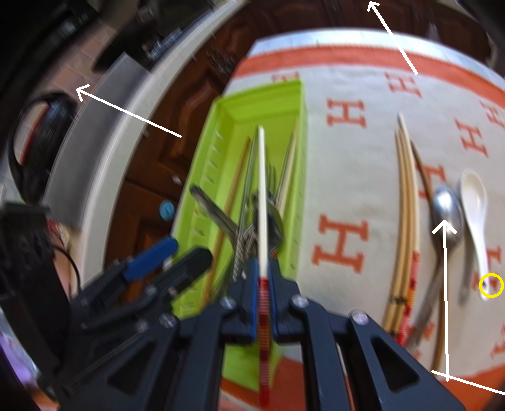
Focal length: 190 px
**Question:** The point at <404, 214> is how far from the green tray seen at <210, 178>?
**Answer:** 8.1 in

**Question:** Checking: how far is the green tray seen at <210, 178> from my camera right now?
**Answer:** 8.5 in

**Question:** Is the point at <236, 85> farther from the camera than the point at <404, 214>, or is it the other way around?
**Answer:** the point at <236, 85>

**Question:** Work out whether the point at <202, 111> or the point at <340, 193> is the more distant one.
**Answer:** the point at <202, 111>

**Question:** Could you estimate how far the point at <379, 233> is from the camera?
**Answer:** 5.8 in

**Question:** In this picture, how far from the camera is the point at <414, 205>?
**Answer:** 5.2 in

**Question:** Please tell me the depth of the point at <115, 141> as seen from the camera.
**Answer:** 9.2 in

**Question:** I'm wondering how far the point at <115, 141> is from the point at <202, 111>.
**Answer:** 9.5 in

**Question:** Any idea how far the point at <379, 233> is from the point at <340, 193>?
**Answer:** 2.0 in

